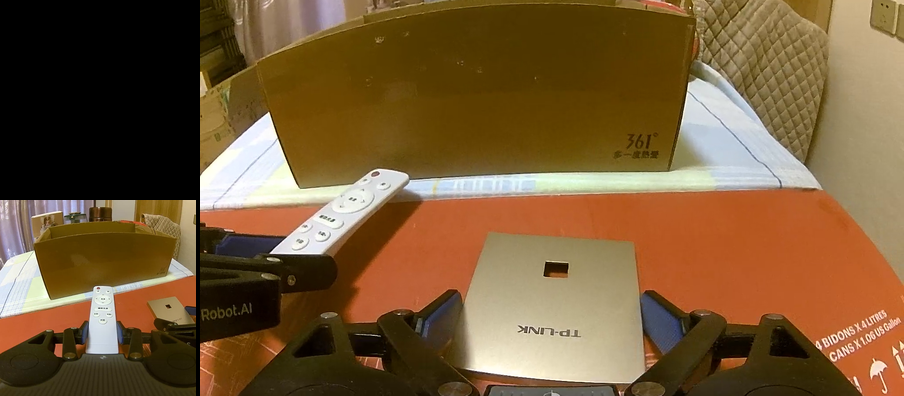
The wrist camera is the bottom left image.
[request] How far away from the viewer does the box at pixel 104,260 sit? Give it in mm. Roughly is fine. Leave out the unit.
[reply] 204
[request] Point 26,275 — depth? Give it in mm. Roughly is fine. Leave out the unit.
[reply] 312
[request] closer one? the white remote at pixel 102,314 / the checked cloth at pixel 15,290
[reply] white remote
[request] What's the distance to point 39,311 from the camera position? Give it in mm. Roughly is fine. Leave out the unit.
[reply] 209
